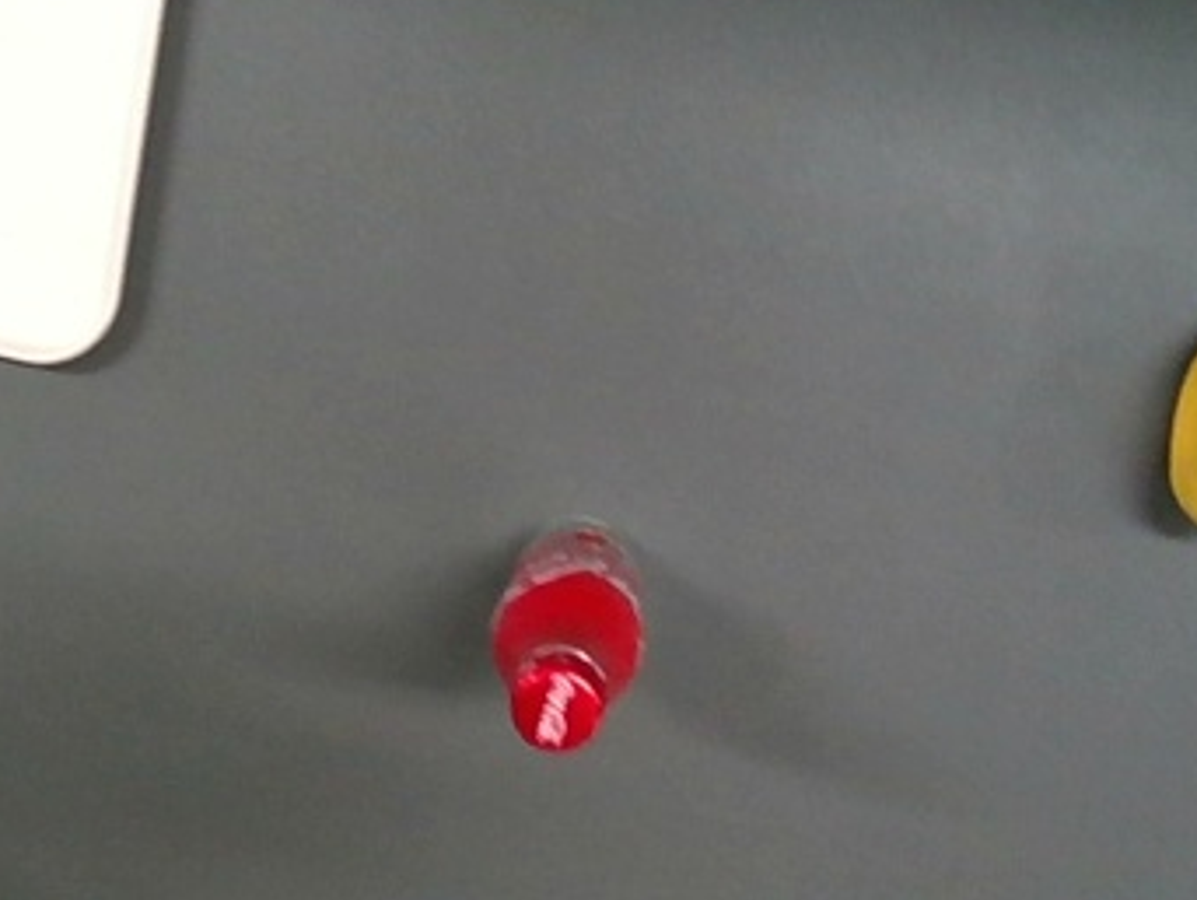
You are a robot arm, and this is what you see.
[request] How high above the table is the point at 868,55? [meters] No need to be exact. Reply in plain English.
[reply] Its height is 0.00 metres.
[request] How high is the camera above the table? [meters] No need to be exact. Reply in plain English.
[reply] It's 0.57 metres up.
